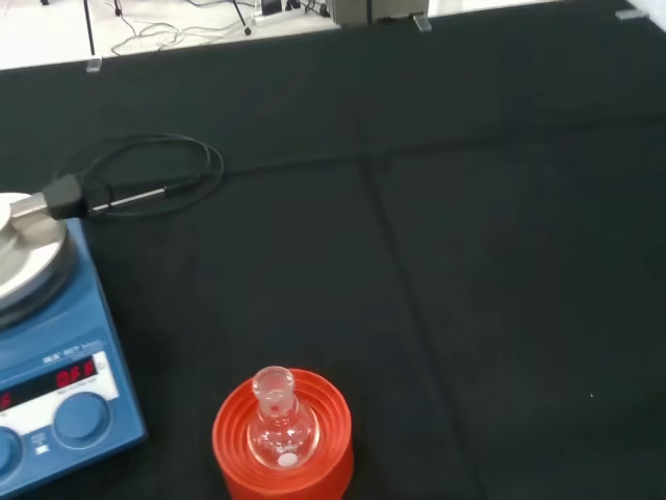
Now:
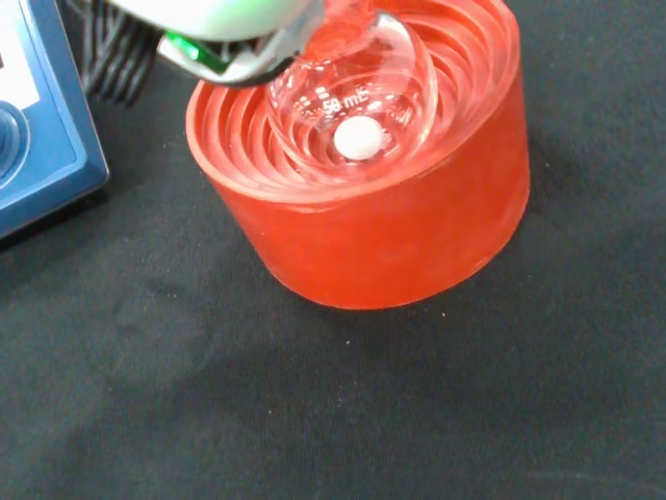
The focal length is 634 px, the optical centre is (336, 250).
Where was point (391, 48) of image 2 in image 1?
[302, 422]
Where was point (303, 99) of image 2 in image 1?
[265, 438]
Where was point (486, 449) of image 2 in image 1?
out of view
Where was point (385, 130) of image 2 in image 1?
[297, 456]
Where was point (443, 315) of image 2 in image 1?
out of view
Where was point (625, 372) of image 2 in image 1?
out of view
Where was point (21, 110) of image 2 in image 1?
[107, 401]
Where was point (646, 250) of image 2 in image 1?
out of view
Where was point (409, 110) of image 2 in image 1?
[307, 447]
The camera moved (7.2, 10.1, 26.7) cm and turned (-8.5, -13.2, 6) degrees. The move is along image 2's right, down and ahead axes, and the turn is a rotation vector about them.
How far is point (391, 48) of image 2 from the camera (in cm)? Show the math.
Match in image 1: (302, 422)
Lens distortion: small
Corrected for the turn = (302, 422) rotated by (8.5, 13.2, -6) degrees = (461, 321)
Disparity in y = 321 - 48 = 273 px
Pixels from centre = 321 - 250 = 71 px
Depth = (focal length * move down - pixels from centre * move ahead) / disparity = (634 * 10.1 - 71 * 26.7) / 273 = (6403.4 - 1895.7) / 273 = 4507.7 / 273 = 16.5 cm
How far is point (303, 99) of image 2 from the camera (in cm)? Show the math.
Match in image 1: (265, 438)
Lens distortion: small
Corrected for the turn = (265, 438) rotated by (8.5, 13.2, -6) degrees = (426, 338)
Disparity in y = 338 - 99 = 239 px
Pixels from centre = 338 - 250 = 88 px
Depth = (focal length * move down - pixels from centre * move ahead) / disparity = (634 * 10.1 - 88 * 26.7) / 239 = (6403.4 - 2349.6) / 239 = 4053.8 / 239 = 17.0 cm
